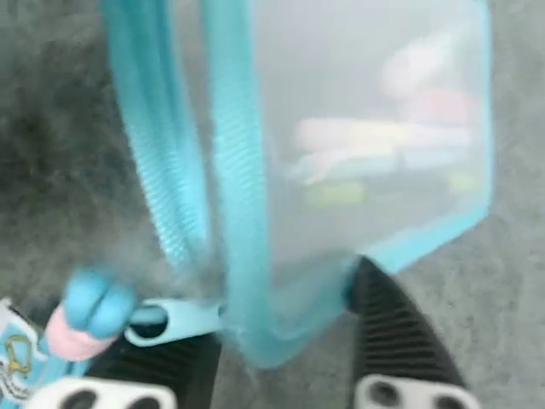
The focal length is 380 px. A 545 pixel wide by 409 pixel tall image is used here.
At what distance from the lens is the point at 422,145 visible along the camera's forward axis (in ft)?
0.670

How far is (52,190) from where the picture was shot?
14.5cm

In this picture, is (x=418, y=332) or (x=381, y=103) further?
(x=381, y=103)

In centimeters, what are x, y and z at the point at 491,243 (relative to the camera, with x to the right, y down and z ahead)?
(13.6, 2.5, 24.7)

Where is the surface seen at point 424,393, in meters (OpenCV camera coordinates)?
(0.029, 0.038, 0.077)

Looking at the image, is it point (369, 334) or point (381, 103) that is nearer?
point (369, 334)

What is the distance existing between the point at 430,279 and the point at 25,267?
19.8 cm

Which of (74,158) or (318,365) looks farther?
(318,365)

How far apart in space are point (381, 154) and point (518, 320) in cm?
15.7

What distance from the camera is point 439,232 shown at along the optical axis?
0.672 ft

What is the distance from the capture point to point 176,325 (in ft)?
0.301

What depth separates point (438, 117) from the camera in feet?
0.691

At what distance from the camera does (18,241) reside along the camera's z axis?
13.9 centimetres

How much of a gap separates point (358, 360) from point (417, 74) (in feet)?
0.560

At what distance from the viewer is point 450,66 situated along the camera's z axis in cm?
21.8

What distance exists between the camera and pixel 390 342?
91mm

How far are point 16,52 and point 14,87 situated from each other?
0.045 ft

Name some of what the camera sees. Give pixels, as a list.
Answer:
- small charm (84,311)
